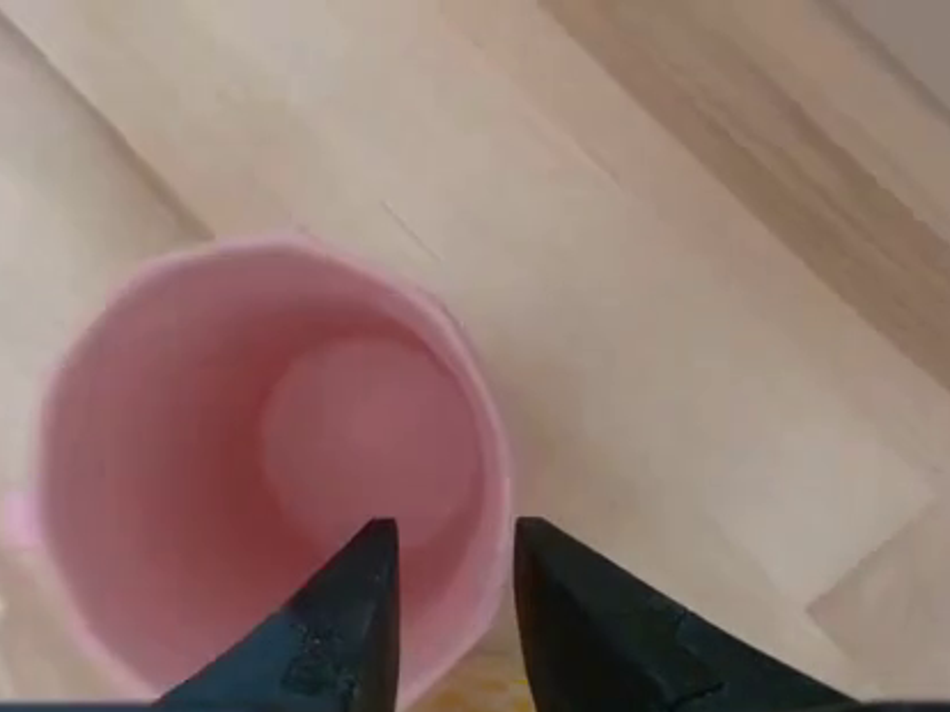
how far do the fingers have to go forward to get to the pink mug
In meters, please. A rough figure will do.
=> 0.11
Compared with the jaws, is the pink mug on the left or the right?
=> left
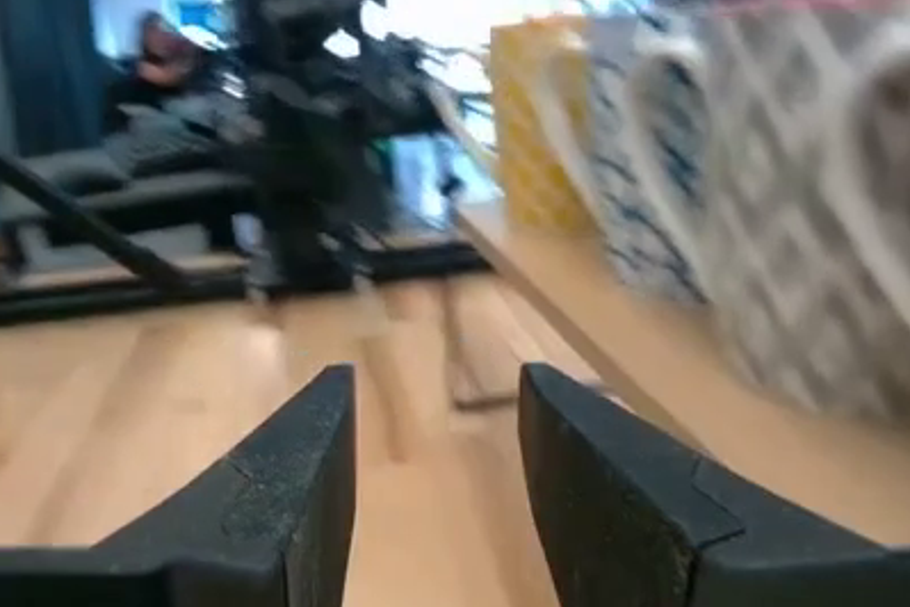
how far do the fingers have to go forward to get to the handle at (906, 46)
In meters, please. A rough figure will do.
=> 0.05
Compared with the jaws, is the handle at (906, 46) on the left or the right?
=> right
